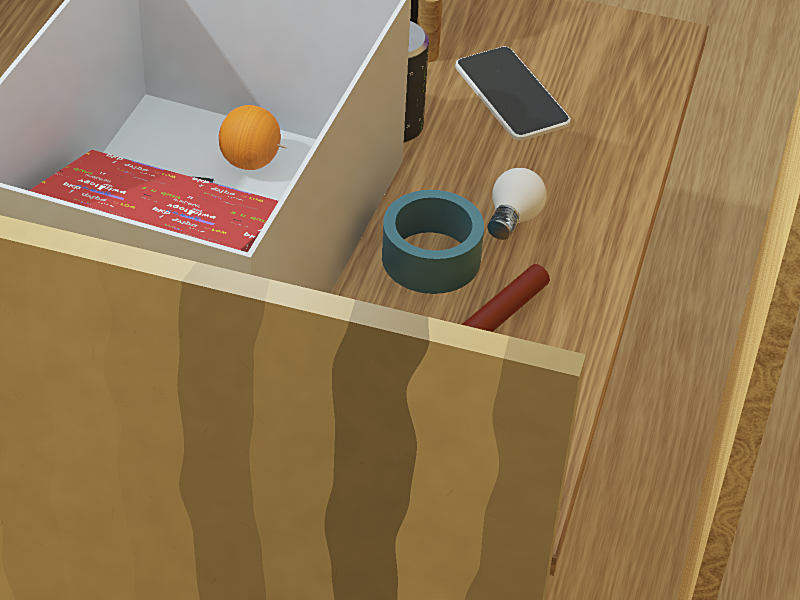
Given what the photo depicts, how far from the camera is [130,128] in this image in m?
1.920

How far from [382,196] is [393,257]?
0.121 m

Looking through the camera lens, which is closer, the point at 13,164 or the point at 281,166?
the point at 13,164

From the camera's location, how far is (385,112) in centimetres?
177.8

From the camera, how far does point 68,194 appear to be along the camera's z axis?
66.76 inches

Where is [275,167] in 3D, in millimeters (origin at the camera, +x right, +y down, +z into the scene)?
(-130, -139, 1885)

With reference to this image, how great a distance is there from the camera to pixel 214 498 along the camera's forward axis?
4.390 ft

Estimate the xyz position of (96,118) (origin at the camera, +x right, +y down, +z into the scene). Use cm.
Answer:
(-31.2, -18.7, 185.1)

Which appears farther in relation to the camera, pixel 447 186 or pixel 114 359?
pixel 447 186

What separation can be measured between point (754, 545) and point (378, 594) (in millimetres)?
1071

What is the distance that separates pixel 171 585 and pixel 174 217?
39.6 centimetres

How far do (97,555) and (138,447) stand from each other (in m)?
0.158

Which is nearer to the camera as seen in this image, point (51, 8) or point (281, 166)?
point (281, 166)

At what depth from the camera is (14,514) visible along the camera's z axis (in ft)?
4.693

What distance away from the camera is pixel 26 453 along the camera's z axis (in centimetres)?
136.7

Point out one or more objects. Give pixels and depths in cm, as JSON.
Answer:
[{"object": "phone", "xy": [512, 93], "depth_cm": 197.8}]

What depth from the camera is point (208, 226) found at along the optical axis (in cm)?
168.1

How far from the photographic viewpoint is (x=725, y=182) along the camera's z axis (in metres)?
2.813
